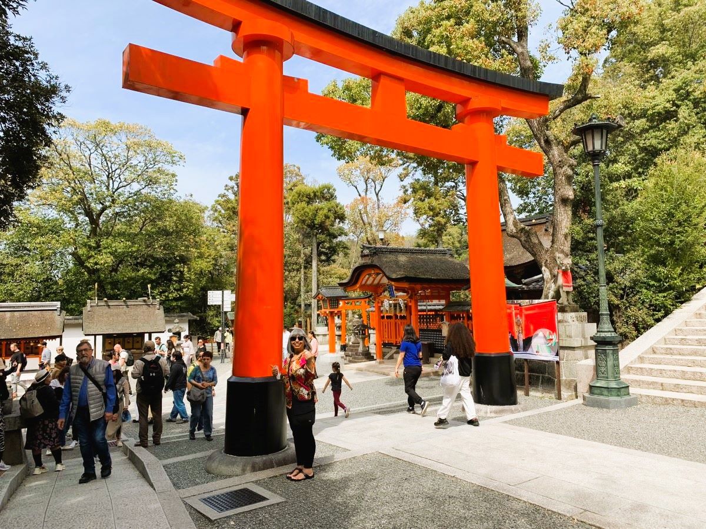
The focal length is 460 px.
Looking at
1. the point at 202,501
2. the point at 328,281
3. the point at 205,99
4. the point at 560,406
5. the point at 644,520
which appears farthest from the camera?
the point at 328,281

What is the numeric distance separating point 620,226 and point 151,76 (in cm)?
1509

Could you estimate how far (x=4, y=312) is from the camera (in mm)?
21438

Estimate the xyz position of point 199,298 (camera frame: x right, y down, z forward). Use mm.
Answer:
(-11365, 2508, 34000)

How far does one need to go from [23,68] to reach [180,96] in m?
3.41

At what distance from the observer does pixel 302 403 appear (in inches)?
187

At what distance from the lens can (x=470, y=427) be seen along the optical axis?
663 cm

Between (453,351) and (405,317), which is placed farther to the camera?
(405,317)

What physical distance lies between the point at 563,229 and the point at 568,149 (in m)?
2.36

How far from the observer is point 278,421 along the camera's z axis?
17.2 ft

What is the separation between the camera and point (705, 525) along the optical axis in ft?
11.0

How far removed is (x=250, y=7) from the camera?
18.5ft

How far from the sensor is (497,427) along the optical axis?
6.59 metres

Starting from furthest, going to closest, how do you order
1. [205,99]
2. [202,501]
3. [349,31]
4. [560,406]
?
[560,406], [349,31], [205,99], [202,501]

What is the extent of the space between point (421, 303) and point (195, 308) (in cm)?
1895

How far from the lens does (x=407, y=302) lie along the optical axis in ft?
59.7

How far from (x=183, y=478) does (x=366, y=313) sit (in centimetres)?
1706

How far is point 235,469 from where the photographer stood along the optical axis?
4.93 metres

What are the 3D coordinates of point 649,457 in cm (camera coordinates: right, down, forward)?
(325, 211, 502)

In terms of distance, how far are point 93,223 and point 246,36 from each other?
24948 millimetres

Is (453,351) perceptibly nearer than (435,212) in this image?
Yes

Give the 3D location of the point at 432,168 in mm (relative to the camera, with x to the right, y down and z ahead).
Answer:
(2439, -2965, 14133)

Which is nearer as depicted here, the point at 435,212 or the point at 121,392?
the point at 121,392
